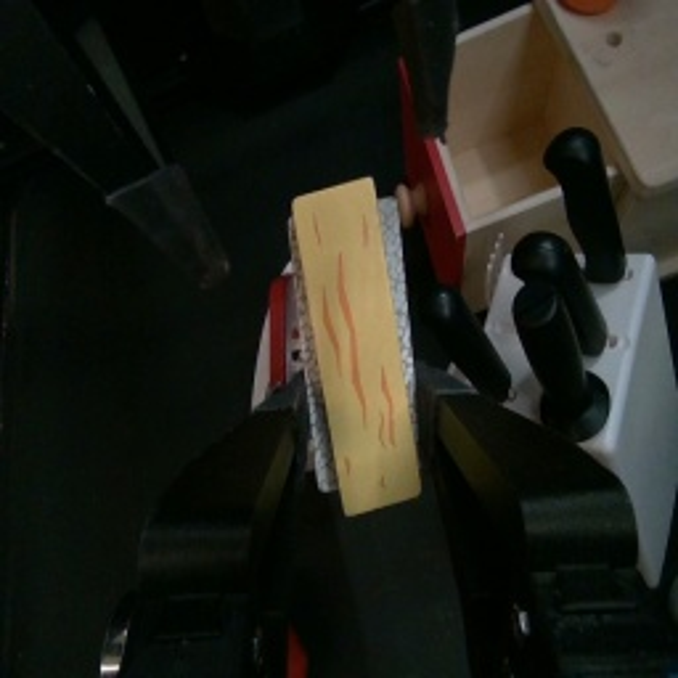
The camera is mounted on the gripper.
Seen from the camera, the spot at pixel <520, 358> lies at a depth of 173 mm.
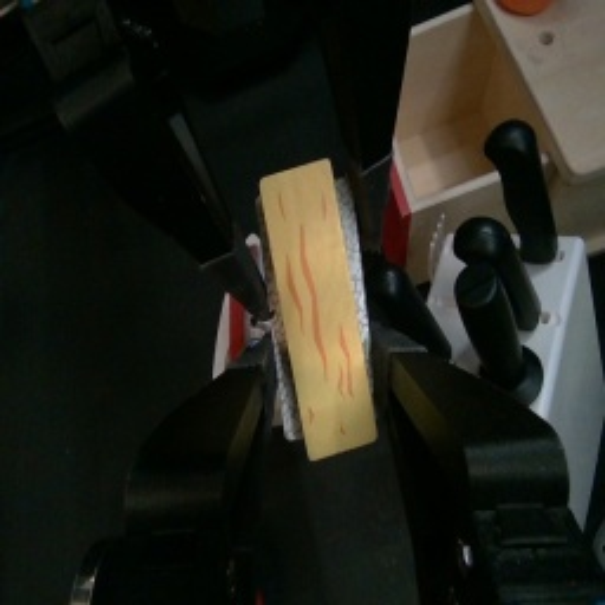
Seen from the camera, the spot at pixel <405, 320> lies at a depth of 145 mm.
